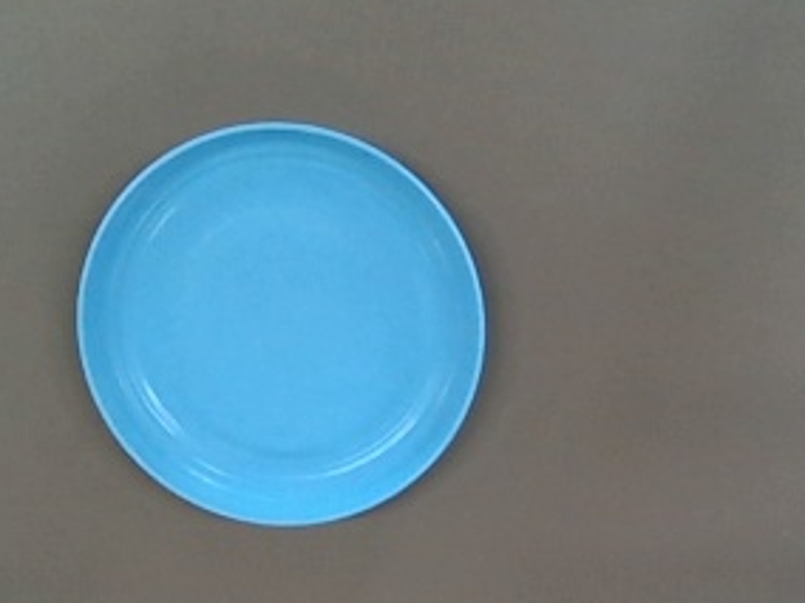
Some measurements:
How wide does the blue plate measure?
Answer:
It measures about 8 inches.
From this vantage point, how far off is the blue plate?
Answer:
Its depth is about 22 inches.
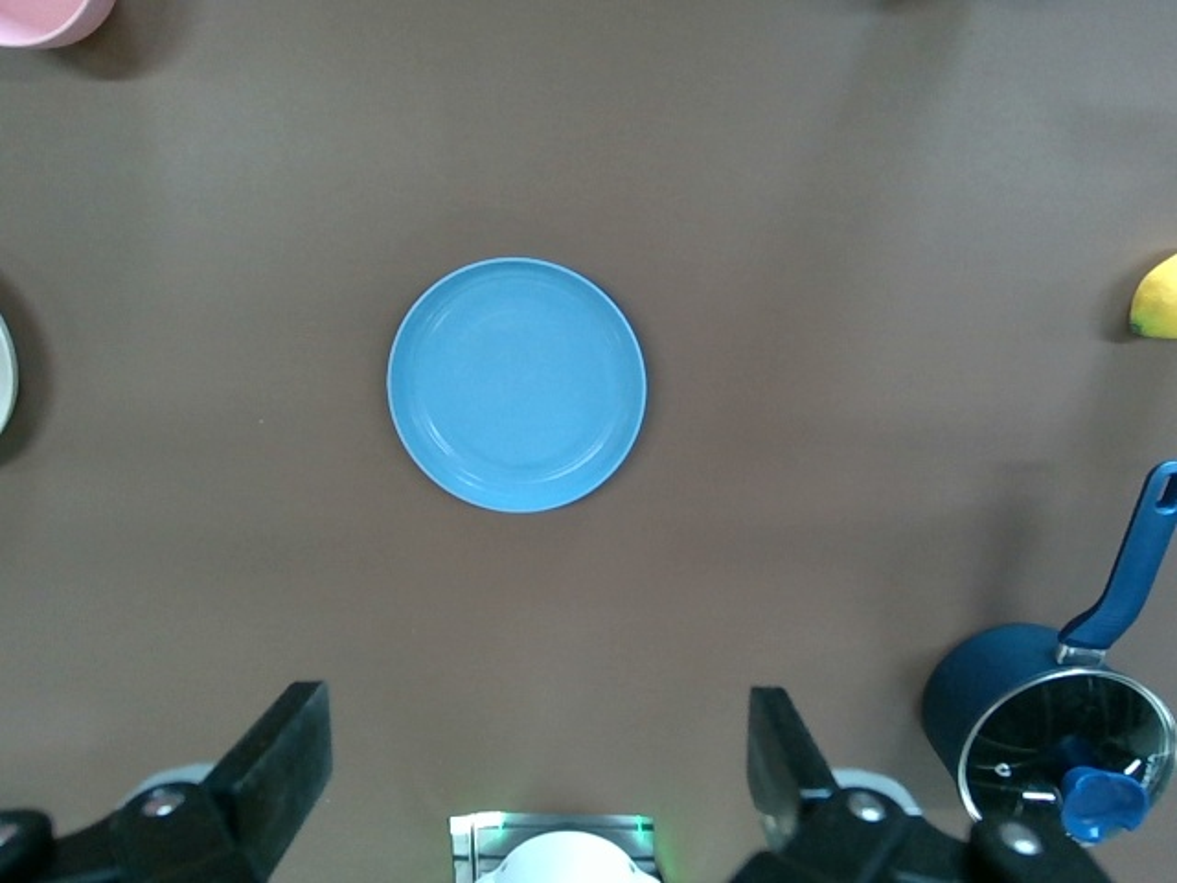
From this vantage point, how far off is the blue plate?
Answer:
Its depth is about 22 inches.
